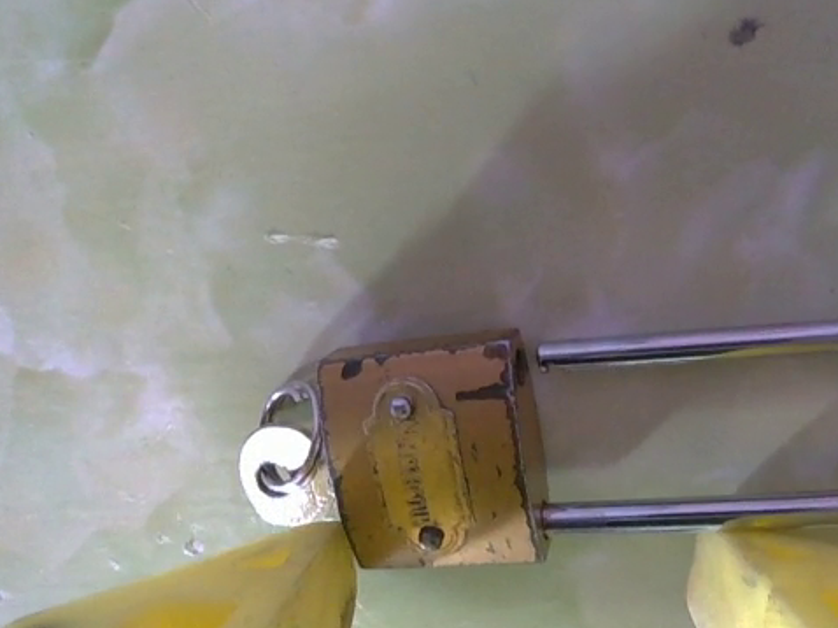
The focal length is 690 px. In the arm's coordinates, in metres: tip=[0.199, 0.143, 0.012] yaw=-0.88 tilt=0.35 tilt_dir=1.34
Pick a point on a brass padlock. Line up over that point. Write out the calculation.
Brass padlock: at (433, 448)
Spot straight below the gripper: (529, 549)
Gap right in the picture ≈ -0.010 m
Gap up in the picture ≈ 0.018 m
Picture right, in the arm's axes = (cos(yaw), sin(yaw)) = (cos(-0.88), sin(-0.88)) = (0.637, -0.771)
Picture up, in the arm's axes = (-sin(yaw), cos(yaw)) = (0.771, 0.637)
Move = gap right · picture right + gap up · picture up = -0.010 · (0.637, -0.771) + 0.018 · (0.771, 0.637) = (0.008, 0.019) m
Target = tip + move = (0.199, 0.143) + (0.008, 0.019) = (0.207, 0.162) m
Distance to move = √(0.008² + 0.019²) = 0.021 m
Lined up before moving (within 0.02 m)? 0.021 ≥ 0.02, so no
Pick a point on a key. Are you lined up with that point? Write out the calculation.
Key: at (270, 474)
Spot straight below the gripper: (529, 549)
Gap right in the picture ≈ -0.039 m
Gap up in the picture ≈ 0.008 m
Picture right, in the arm's axes = (cos(yaw), sin(yaw)) = (cos(-0.88), sin(-0.88)) = (0.637, -0.771)
Picture up, in the arm's axes = (-sin(yaw), cos(yaw)) = (0.771, 0.637)
Move = gap right · picture right + gap up · picture up = -0.039 · (0.637, -0.771) + 0.008 · (0.771, 0.637) = (-0.019, 0.035) m
Target = tip + move = (0.199, 0.143) + (-0.019, 0.035) = (0.180, 0.178) m
Distance to move = √((-0.019)² + 0.035²) = 0.040 m
Lined up (within 0.02 m)? 0.040 ≥ 0.02, so no
